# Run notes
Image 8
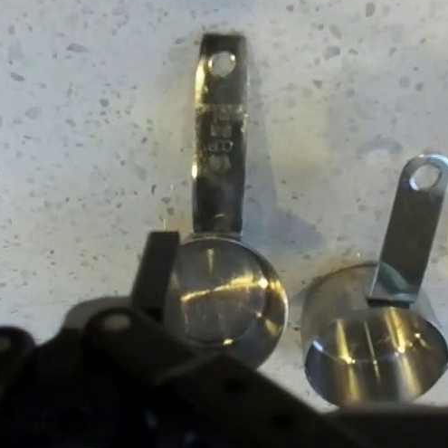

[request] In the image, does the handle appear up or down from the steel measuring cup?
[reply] up
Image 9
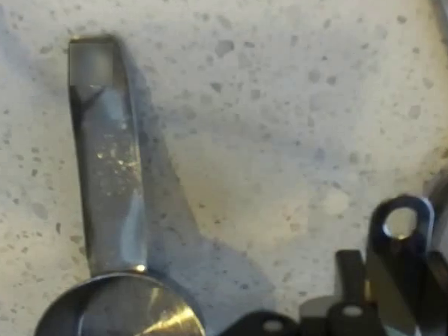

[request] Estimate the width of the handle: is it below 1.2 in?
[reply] yes
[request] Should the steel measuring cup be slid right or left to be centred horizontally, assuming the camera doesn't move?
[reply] right
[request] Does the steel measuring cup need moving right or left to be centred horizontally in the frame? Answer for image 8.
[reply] left
